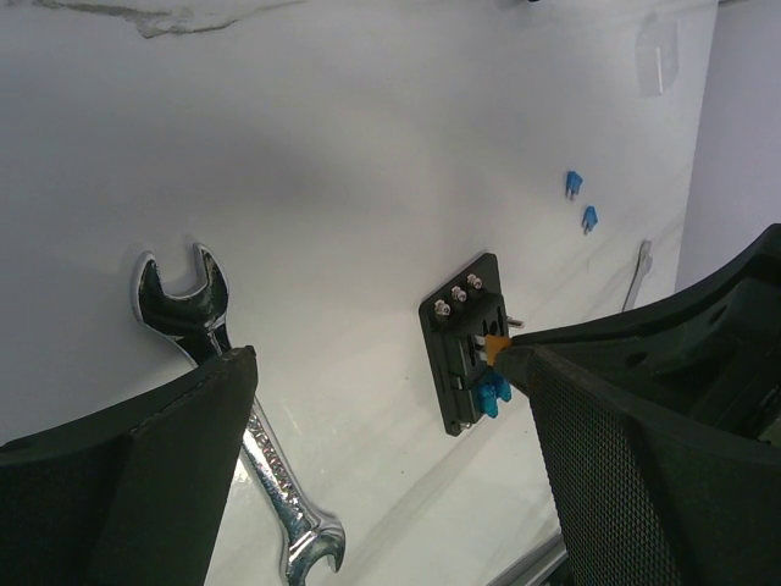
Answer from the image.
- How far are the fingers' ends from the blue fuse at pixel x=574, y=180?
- roughly 272 millimetres
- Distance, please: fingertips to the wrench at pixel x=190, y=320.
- roughly 57 millimetres
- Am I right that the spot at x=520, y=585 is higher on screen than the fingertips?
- no
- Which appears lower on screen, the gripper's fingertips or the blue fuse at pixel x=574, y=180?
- the gripper's fingertips
